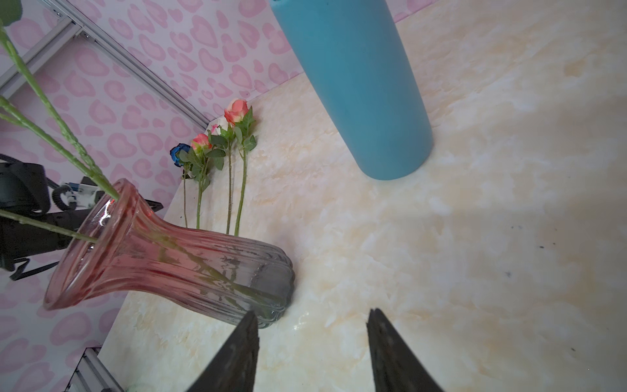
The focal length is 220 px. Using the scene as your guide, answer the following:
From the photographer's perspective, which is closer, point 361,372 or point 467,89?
point 361,372

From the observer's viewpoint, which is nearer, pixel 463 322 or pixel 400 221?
pixel 463 322

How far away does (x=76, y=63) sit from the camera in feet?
1.976

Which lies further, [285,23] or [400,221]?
[400,221]

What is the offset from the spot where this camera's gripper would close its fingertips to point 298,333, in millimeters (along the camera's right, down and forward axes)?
(-15, 107, 175)

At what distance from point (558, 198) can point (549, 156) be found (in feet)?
0.134

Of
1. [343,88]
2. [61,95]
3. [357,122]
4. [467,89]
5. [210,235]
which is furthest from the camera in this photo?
[61,95]

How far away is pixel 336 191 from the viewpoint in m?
0.334

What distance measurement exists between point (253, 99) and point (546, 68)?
628 millimetres

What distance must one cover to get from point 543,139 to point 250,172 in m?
0.465

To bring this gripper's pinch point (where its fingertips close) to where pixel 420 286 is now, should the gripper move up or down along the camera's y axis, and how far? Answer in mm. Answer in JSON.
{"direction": "down", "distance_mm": 34}

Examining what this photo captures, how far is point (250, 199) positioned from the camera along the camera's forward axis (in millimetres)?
454

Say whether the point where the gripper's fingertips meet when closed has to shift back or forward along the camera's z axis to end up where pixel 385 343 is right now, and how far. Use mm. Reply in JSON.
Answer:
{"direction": "back", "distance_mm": 22}

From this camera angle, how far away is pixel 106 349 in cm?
52.0

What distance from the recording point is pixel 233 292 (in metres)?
0.240

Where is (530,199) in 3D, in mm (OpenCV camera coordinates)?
(201, 2, 201)

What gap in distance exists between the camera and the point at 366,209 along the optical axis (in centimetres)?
29.1

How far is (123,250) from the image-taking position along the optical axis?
0.514 feet

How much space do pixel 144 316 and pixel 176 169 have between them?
0.470 meters

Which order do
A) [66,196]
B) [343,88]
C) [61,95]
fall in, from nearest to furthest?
[343,88]
[66,196]
[61,95]

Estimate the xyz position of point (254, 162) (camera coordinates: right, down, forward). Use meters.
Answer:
(-0.132, -0.075, 0.510)

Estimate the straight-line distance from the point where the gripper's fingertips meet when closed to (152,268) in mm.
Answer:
158

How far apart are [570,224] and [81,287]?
36.5 cm

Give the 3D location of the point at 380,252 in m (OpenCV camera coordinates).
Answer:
(0.080, 0.061, 0.257)

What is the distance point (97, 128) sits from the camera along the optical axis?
2.069 ft

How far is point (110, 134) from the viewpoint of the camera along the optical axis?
653mm

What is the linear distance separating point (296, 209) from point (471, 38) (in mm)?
350
